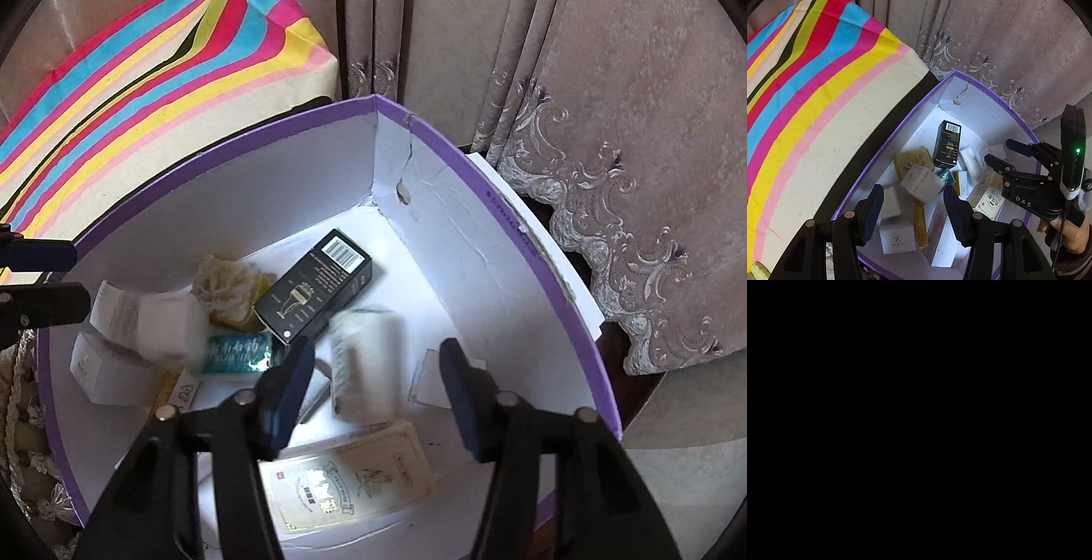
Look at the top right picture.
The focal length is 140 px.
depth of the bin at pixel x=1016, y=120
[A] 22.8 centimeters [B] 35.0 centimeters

[A] 22.8 centimeters

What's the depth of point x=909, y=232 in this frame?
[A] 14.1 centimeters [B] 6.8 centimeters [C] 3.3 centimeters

[A] 14.1 centimeters

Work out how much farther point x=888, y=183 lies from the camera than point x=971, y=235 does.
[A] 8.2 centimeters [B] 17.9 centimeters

[B] 17.9 centimeters

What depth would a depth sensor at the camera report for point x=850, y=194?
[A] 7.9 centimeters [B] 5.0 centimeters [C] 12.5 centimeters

[C] 12.5 centimeters

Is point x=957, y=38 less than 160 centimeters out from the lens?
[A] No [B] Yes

[B] Yes

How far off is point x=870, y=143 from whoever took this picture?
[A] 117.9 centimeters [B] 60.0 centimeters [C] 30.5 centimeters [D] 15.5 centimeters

[D] 15.5 centimeters

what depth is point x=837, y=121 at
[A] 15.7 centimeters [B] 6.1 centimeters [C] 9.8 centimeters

[A] 15.7 centimeters

